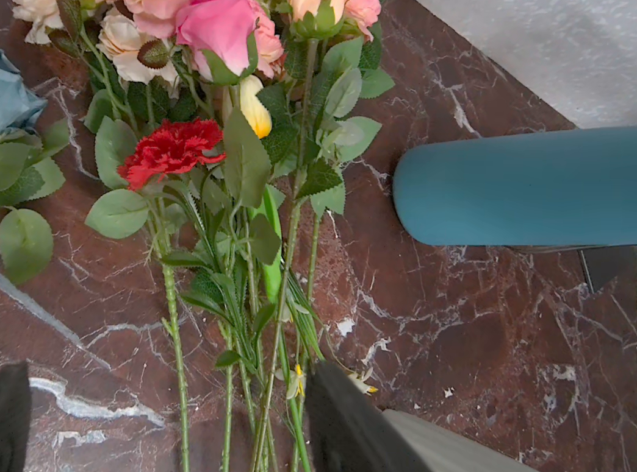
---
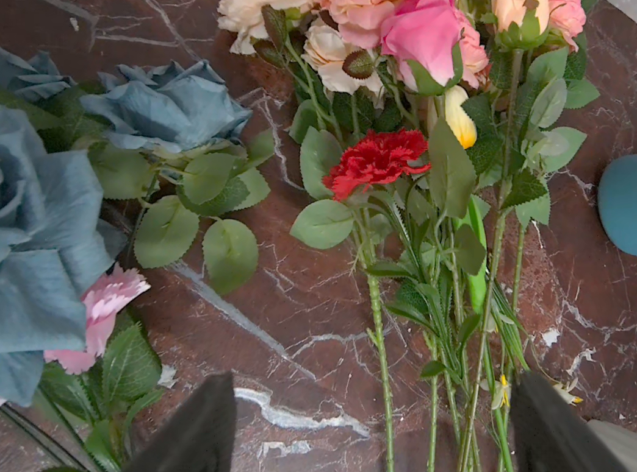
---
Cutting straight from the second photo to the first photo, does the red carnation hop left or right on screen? left
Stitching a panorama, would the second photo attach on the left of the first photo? yes
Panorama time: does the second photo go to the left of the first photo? yes
